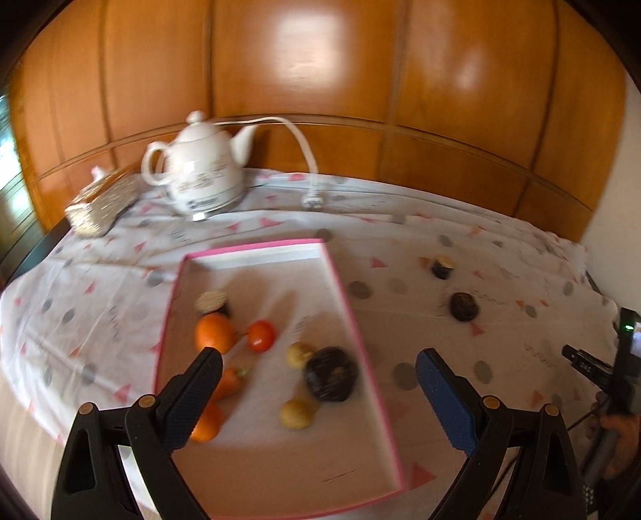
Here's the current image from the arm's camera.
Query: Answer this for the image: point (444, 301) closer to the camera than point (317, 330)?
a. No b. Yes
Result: a. No
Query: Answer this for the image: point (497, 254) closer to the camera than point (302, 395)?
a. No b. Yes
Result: a. No
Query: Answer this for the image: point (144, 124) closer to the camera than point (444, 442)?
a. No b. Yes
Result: a. No
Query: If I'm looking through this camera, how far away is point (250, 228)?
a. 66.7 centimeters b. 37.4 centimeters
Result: b. 37.4 centimeters
